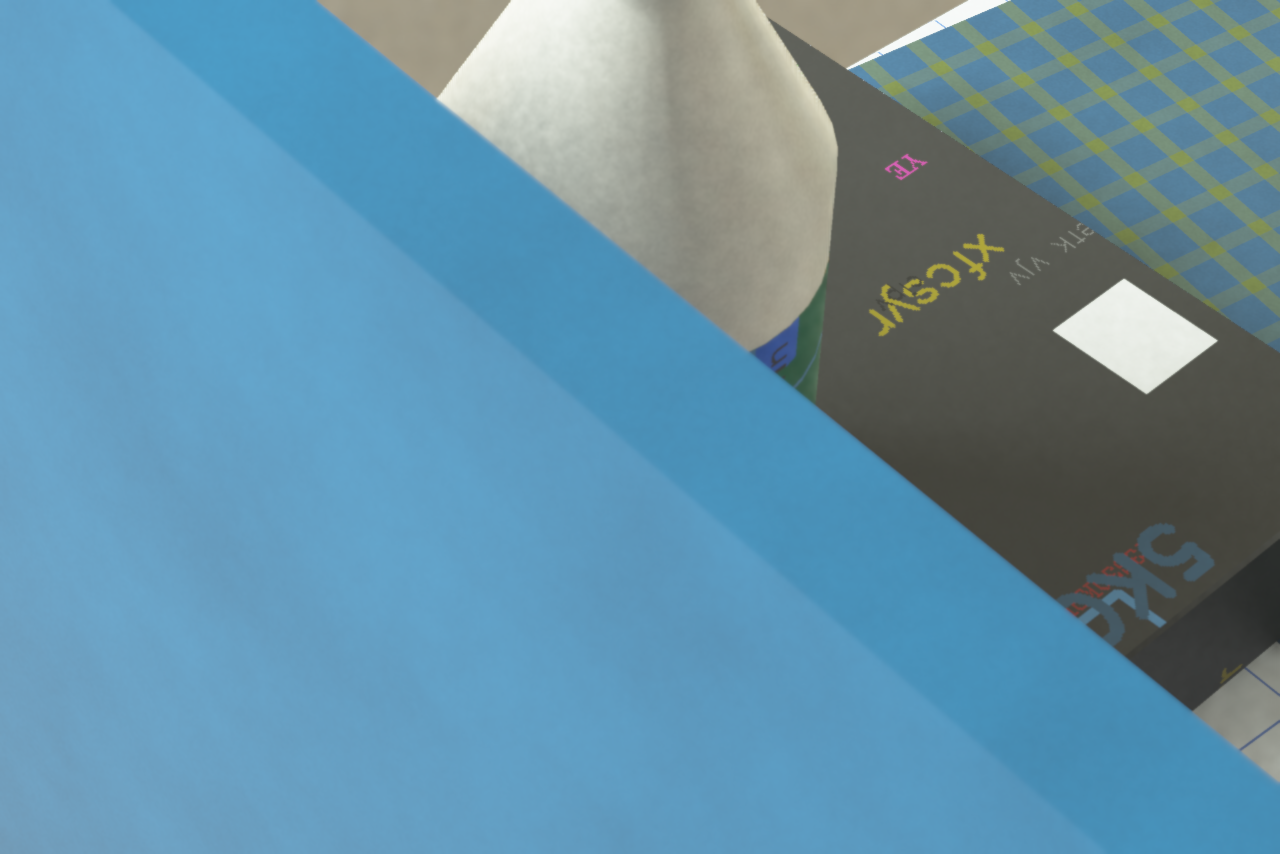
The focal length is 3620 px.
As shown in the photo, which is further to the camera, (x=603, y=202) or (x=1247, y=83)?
(x=1247, y=83)

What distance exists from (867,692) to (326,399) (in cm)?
10.0

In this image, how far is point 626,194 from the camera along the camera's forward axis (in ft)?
1.848

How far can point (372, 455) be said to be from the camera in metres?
0.450

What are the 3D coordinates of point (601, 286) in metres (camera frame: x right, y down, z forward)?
(-0.004, -0.016, 0.415)

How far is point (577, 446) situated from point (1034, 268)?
32.5 cm

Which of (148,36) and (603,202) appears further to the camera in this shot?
(603,202)

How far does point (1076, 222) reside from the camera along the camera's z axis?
728 millimetres

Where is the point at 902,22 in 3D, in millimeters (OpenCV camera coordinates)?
(105, -161, 1440)

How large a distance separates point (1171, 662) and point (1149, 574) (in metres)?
0.017

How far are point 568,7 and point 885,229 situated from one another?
17.9 centimetres

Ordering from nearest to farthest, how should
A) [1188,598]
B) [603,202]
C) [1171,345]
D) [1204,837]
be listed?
1. [1204,837]
2. [603,202]
3. [1188,598]
4. [1171,345]

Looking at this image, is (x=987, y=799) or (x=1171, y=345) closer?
(x=987, y=799)

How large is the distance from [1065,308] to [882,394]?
4.5cm

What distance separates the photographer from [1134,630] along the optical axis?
2.141 ft

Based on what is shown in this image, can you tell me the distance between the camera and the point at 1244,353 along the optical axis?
703 mm

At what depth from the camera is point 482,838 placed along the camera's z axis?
479 mm

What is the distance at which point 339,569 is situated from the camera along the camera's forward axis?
474 millimetres

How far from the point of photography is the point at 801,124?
579 millimetres

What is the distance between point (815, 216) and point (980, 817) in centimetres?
21.8

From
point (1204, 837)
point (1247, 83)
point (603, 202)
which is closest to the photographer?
point (1204, 837)

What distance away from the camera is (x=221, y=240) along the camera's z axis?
0.455m

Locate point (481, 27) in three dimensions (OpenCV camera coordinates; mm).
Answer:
(-55, -139, 1260)
